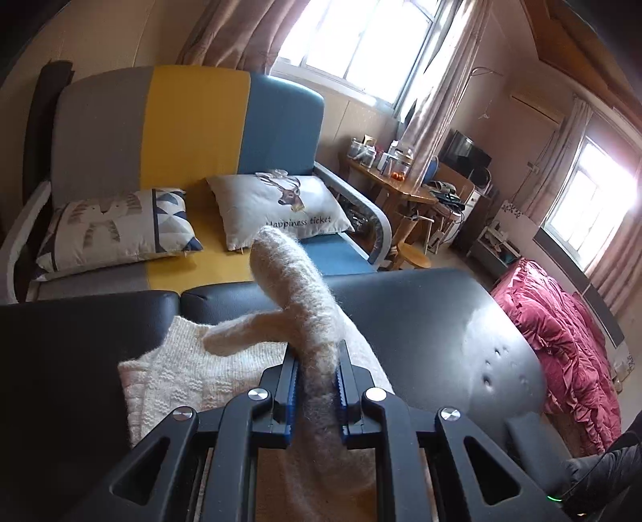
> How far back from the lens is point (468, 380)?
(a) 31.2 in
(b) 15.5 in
(b) 15.5 in
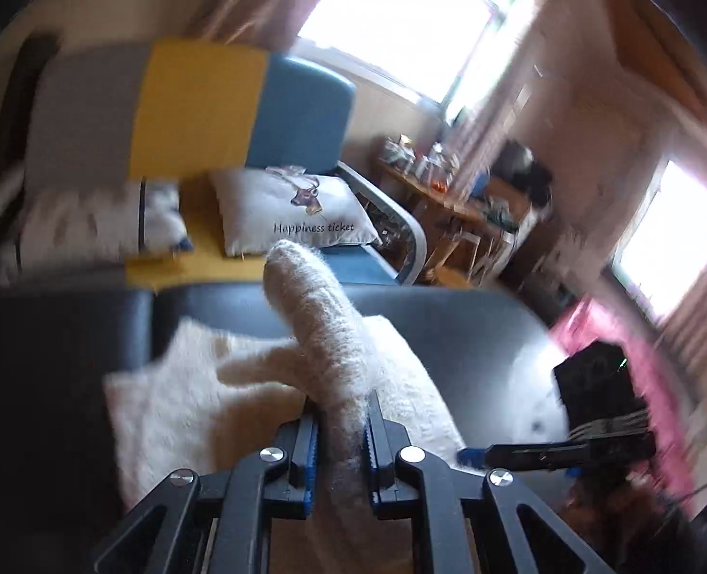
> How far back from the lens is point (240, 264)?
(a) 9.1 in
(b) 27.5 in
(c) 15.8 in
(b) 27.5 in
